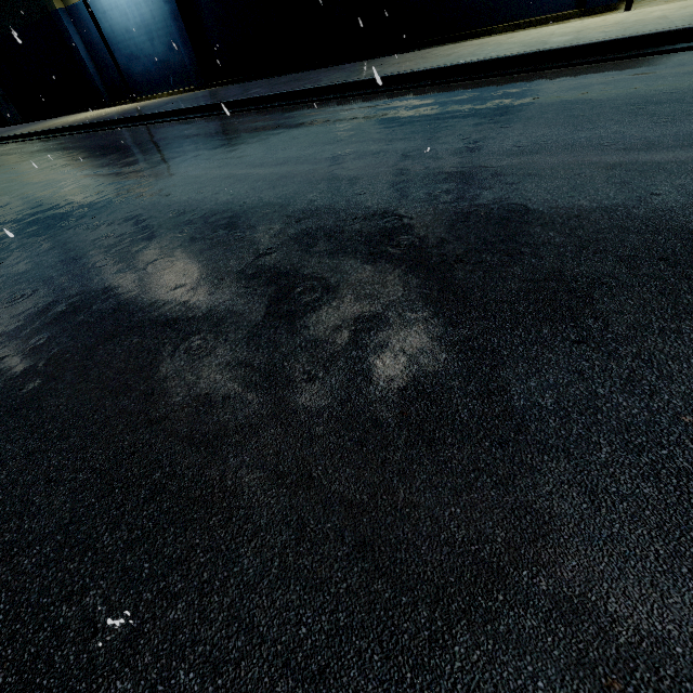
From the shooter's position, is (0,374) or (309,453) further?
(0,374)

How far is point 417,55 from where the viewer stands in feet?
36.0

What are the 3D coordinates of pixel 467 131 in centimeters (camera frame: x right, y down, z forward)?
(167, -297, 479)

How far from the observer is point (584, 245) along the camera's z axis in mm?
2334

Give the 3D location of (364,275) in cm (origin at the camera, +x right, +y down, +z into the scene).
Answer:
(13, -52, 255)

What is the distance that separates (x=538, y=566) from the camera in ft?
3.61

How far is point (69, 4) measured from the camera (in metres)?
21.6

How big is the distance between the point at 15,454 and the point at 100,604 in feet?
3.73

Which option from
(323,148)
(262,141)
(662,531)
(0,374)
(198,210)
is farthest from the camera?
(262,141)

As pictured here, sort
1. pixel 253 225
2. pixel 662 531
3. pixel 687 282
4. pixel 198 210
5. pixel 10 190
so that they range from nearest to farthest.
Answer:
pixel 662 531, pixel 687 282, pixel 253 225, pixel 198 210, pixel 10 190

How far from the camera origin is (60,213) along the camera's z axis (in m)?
5.46

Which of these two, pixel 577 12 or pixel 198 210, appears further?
pixel 577 12

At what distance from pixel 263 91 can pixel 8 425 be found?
42.3ft

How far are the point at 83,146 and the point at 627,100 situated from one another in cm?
1438

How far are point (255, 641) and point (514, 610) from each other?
81cm

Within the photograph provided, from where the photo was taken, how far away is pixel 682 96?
4.23 meters

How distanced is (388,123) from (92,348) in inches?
228

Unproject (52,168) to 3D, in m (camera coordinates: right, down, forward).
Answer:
(-7.71, -4.67, 9.09)

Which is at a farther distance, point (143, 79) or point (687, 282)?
point (143, 79)

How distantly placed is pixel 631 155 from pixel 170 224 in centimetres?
488

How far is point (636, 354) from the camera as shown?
5.32 ft

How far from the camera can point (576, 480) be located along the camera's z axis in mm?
1268

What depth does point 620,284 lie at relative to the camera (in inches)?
78.4
